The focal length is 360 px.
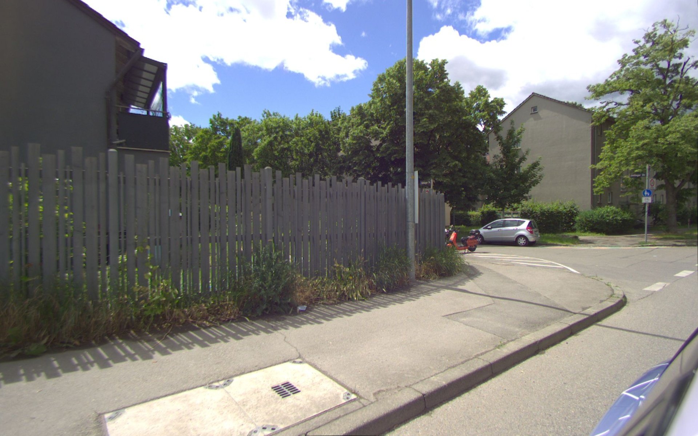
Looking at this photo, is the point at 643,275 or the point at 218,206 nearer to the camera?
the point at 218,206

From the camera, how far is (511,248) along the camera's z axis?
732 inches

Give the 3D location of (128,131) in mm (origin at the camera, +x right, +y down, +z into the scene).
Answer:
(-5999, -2211, 10045)

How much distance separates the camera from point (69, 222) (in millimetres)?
3782

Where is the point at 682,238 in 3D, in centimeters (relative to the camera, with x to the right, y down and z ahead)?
(1926, 136, 2053)

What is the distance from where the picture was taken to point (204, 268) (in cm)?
458

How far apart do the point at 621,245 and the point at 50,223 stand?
76.1 ft

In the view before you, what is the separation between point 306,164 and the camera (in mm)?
32316

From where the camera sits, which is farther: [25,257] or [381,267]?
[381,267]

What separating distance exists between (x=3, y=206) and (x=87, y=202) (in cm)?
66

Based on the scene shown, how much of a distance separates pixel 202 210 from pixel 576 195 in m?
33.6

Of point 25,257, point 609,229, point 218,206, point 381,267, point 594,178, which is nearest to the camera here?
point 25,257

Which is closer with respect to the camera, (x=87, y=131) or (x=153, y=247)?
(x=153, y=247)

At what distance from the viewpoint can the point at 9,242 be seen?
3.48m

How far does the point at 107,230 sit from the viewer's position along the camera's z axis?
3.98 meters

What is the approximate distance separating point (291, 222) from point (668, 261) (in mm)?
13825

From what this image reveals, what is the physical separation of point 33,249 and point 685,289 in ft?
36.4

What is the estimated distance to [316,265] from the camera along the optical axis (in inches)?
226

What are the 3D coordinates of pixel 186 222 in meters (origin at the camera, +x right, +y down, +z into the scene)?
(-1.96, 0.11, 4.50)

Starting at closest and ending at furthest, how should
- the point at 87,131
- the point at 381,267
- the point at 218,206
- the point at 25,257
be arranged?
the point at 25,257
the point at 218,206
the point at 381,267
the point at 87,131

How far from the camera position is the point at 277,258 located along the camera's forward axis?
513 centimetres

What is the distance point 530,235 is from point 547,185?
14818 mm

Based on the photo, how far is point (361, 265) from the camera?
6.42 m
